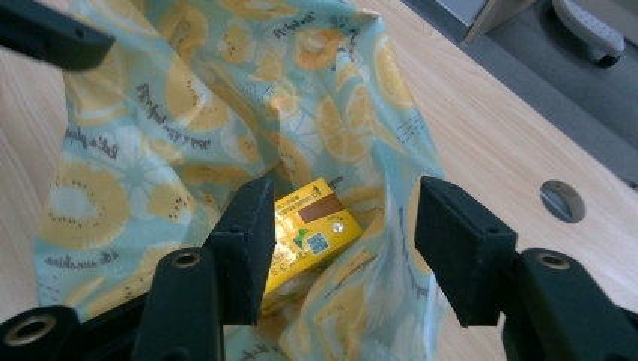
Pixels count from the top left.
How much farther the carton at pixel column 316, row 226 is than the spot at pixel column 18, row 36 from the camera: 2 inches.
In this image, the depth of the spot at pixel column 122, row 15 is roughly 6 inches.
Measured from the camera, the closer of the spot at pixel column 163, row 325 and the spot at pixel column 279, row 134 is the spot at pixel column 163, row 325.
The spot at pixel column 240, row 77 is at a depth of 8 inches.
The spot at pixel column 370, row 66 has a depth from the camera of 8 inches.
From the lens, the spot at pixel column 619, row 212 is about 14 inches away.
